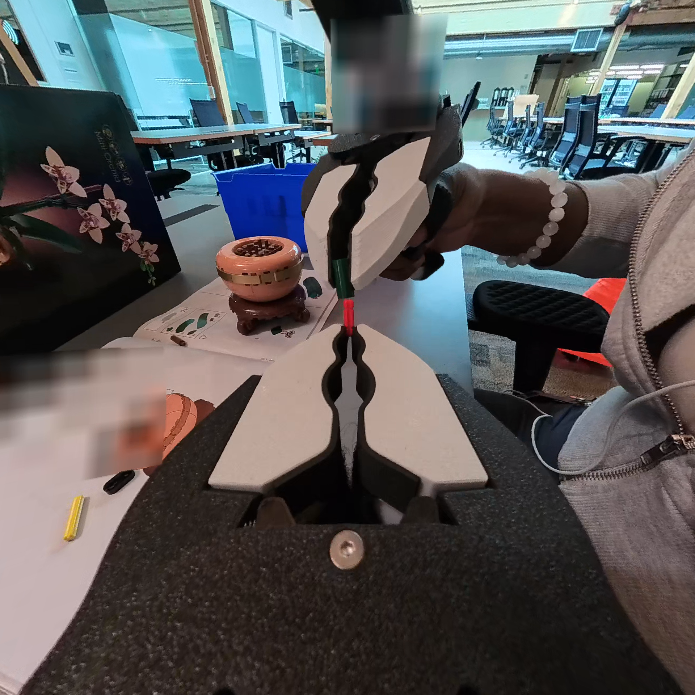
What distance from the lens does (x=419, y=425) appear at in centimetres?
7.7

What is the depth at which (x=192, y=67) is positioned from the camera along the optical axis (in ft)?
13.649

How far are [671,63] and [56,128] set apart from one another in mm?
8393

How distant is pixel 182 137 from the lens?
6.627ft

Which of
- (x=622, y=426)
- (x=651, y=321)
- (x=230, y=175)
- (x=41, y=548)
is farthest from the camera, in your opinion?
(x=230, y=175)

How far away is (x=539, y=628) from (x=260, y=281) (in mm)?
259

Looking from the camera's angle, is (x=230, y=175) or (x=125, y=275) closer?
(x=125, y=275)

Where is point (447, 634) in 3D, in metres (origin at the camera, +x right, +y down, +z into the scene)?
(0.014, 0.040, 0.041)

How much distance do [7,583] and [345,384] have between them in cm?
20.2

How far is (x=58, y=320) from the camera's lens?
27.1cm

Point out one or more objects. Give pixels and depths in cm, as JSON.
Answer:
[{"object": "dark green connector", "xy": [343, 276], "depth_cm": 12.2}, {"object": "open instruction booklet", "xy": [225, 331], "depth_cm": 29.6}, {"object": "brown stand", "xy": [266, 309], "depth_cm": 28.0}, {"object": "dark set box", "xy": [75, 206], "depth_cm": 27.1}, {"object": "short red pin", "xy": [348, 314], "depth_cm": 12.8}]

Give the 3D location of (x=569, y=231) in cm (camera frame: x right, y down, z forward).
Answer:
(19.9, -10.4, 26.1)

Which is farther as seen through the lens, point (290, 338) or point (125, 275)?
point (125, 275)

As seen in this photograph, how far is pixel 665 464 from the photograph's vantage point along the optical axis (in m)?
0.160

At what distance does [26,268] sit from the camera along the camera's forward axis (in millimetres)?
244

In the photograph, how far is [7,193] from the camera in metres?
0.226

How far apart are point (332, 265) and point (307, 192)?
0.074 m

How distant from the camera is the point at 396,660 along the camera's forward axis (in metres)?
0.039
